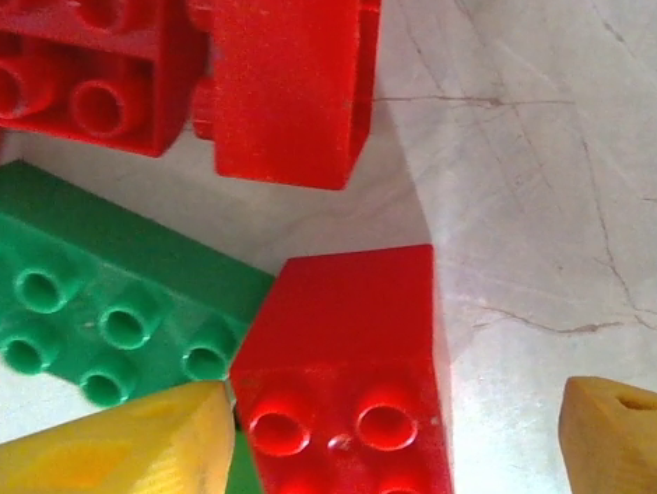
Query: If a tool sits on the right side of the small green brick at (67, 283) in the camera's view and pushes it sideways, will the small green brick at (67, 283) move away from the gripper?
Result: Yes.
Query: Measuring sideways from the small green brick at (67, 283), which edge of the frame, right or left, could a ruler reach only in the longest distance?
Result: Right.
